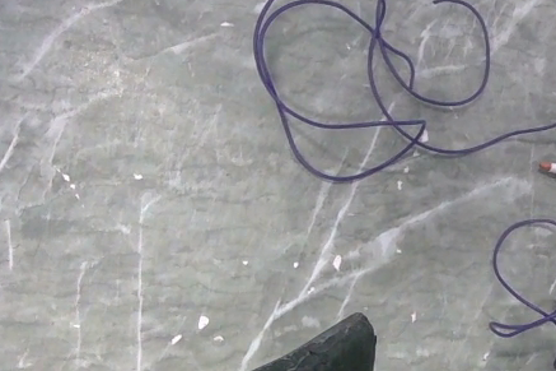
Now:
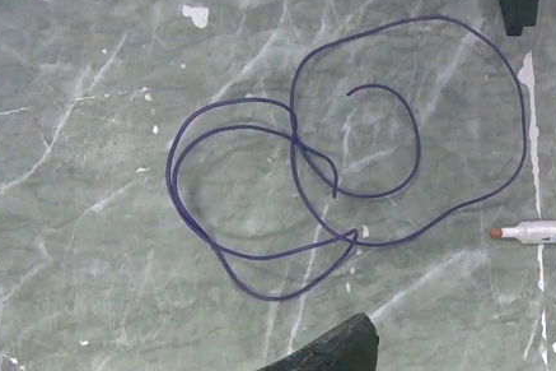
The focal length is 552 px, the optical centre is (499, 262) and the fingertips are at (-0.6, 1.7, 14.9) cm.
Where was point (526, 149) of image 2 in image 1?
out of view
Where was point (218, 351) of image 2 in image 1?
[265, 216]
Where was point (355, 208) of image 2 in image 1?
[419, 111]
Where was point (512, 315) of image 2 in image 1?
[545, 249]
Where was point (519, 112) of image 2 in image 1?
out of view
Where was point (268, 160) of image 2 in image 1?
[346, 46]
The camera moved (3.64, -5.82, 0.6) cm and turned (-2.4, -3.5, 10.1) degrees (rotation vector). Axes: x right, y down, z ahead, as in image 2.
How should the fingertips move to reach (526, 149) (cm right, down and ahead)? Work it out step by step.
Match in image 1: out of view, so can't triangulate
Estimated depth ≈ 31.6 cm
Right of the camera = (x − centre x) × depth / focal length = (526 − 499) × 31.6 / 552 = 1.5 cm
Down from the camera = (y − centre y) × depth / focal length = (149 − 262) × 31.6 / 552 = -6.5 cm
Offset = (right, down, depth) − fingertips = (1.5, -6.5, 31.6) − (-0.6, 1.7, 14.9) = (2.1, -8.2, 16.7) cm
Would the fingertips close on that exact spot? no
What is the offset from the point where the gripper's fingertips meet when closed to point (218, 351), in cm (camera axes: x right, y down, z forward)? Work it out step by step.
Match in image 1: (265, 216)
Lens distortion: small
With the camera's turn undone = (265, 216) rotated by (2.4, 3.5, -10.1) degrees = (297, 232)
Shift in y = 232 − 351 = -119 px
Pixels from centre = 232 − 262 = -30 px
Depth = (focal length × move down − pixels from centre × move ahead) / shift = (552 × (-5.82) − (-30) × 0.6) / (-119) = (-3212.64 − (-18)) / (-119) = -3194.64 / (-119) = 26.8 cm
Right of the camera ≈ -13.8 cm
Down from the camera ≈ 4.4 cm
Offset = (right, down, depth) − fingertips = (-13.8, 4.4, 26.8) − (-0.6, 1.7, 14.9) = (-13.2, 2.7, 11.9) cm
Would the fingertips close on that exact spot? no
